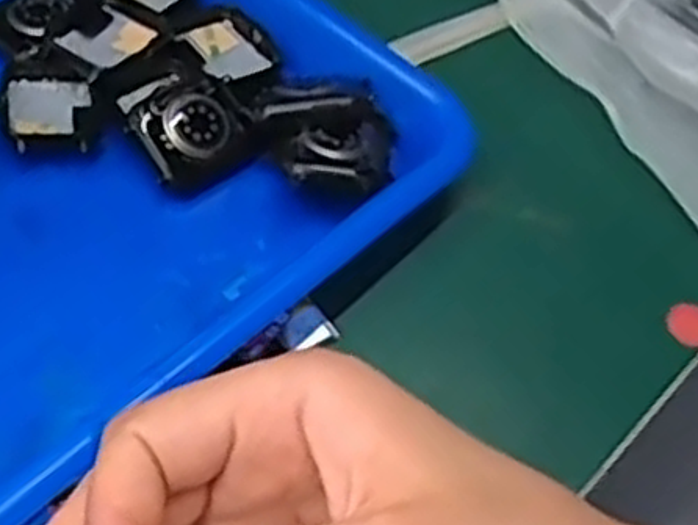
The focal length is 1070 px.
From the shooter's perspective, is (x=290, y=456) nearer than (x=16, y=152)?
Yes

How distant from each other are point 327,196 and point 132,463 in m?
0.179

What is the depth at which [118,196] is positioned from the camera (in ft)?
1.182

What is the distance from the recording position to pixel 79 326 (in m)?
0.331

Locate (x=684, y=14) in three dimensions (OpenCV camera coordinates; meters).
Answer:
(0.124, -0.093, 0.428)

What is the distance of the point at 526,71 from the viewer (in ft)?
1.426

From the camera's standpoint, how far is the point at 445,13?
45.2cm

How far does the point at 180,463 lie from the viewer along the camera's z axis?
21.3 cm

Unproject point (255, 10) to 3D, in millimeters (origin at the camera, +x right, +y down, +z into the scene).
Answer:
(-38, -99, 424)

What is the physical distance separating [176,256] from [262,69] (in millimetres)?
99

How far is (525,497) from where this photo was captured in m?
0.215

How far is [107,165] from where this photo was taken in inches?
14.42

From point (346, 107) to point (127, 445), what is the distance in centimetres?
19.8

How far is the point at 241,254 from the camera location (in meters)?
0.359

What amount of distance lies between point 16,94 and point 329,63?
119 mm

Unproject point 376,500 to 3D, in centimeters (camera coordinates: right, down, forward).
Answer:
(0.5, 4.6, 20.8)

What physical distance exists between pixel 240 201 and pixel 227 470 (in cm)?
16.2

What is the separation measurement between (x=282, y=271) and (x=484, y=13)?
148 millimetres

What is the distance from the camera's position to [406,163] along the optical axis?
1.322 ft
